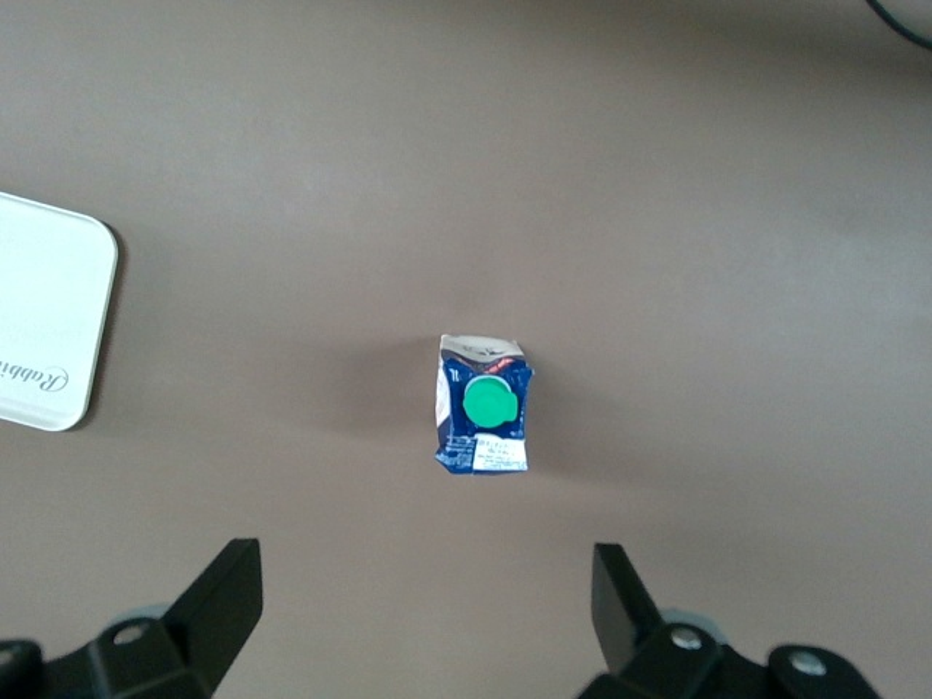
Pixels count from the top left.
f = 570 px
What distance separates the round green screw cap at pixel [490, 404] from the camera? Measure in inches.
14.5 inches

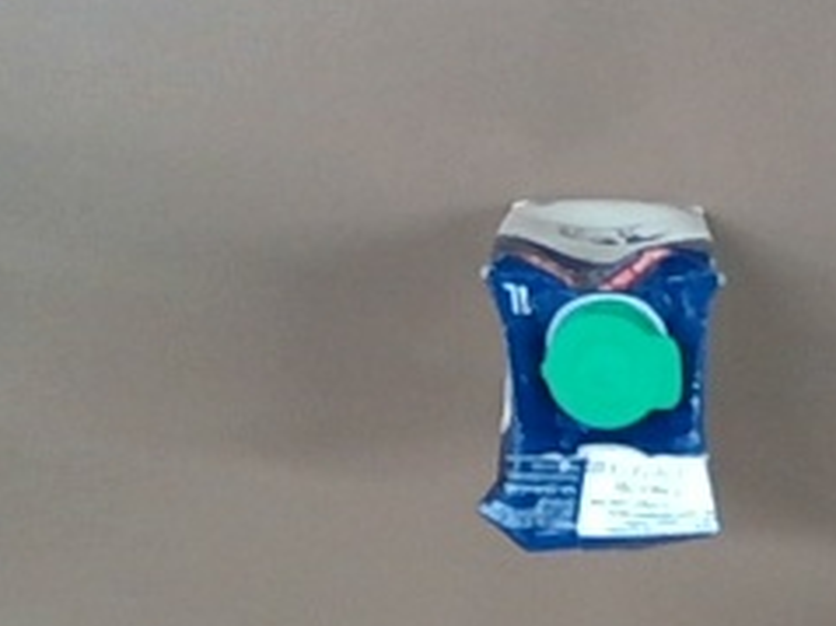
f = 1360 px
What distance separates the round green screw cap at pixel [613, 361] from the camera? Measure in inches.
13.5 inches

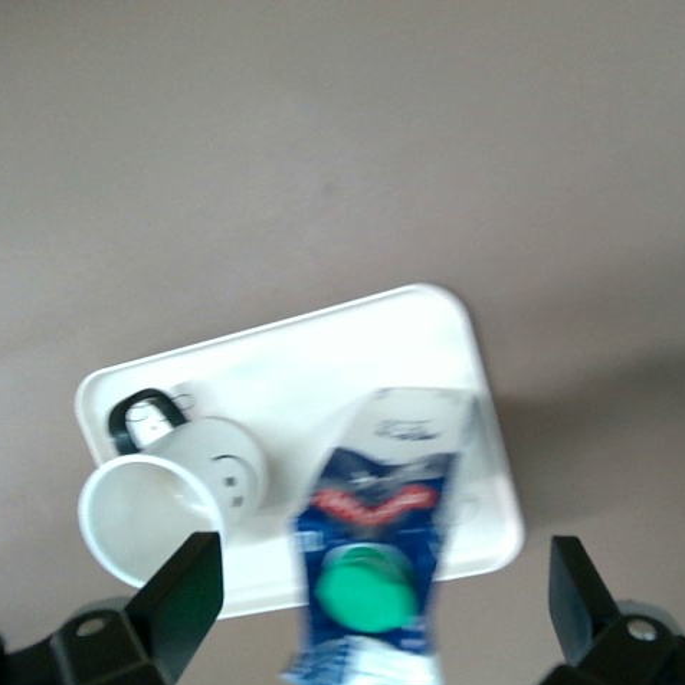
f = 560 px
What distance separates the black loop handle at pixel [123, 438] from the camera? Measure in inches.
14.6 inches

